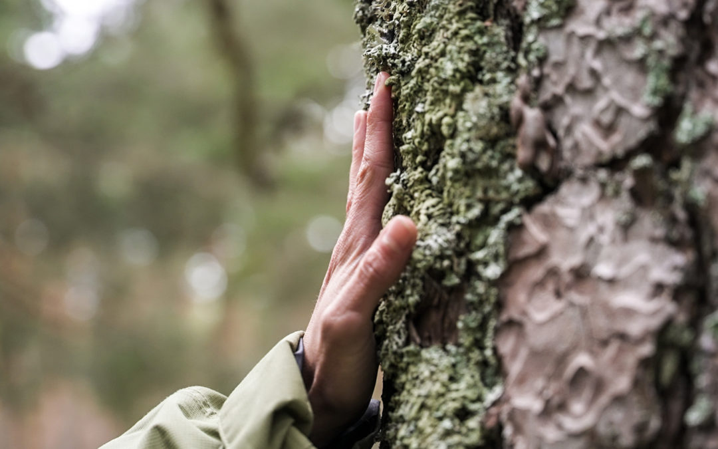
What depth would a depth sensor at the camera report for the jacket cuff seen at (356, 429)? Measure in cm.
97.5
